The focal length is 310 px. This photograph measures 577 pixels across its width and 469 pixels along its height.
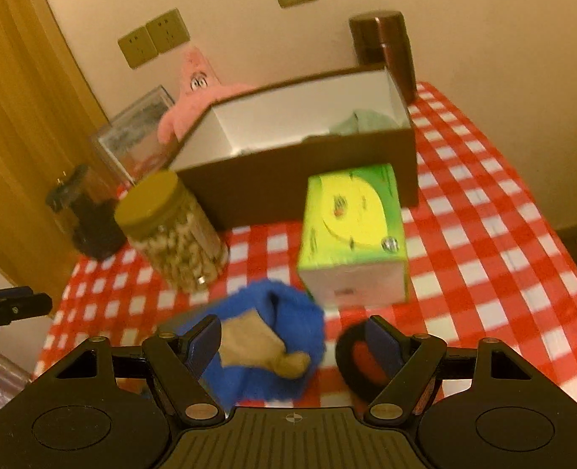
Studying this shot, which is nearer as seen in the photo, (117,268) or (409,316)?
(409,316)

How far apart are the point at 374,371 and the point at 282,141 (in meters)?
0.474

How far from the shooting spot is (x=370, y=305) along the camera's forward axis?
306mm

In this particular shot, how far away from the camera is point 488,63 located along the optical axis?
0.580 m

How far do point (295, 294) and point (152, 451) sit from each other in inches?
10.97

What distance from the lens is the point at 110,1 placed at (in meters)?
0.498

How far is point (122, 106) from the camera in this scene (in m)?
0.701

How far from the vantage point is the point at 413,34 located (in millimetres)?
564

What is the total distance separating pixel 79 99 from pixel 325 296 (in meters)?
0.748

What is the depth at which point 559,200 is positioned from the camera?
84.4cm

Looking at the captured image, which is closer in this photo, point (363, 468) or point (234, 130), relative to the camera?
point (363, 468)

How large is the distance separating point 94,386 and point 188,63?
69.9 centimetres

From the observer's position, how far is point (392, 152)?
12.84 inches

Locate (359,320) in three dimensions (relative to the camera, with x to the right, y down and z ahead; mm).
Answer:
(71, 86, 304)

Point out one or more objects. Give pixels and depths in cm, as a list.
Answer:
- green tissue box (353, 232): 27.5 cm
- brown box (294, 181): 37.8 cm
- blue soft toy (290, 316): 32.3 cm

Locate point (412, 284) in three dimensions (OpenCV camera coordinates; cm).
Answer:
(13.1, 5.2, 31.2)

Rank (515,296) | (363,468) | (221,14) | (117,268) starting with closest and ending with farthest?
(363,468), (515,296), (117,268), (221,14)

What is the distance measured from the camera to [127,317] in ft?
1.349
